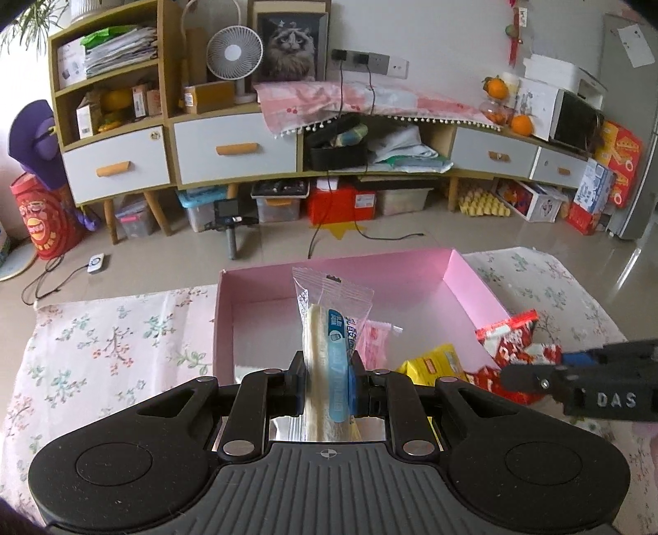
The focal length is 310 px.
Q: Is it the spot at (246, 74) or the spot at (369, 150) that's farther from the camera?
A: the spot at (369, 150)
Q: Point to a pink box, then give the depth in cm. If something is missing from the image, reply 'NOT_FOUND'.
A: (263, 284), 28.9 centimeters
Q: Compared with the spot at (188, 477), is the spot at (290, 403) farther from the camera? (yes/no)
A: yes
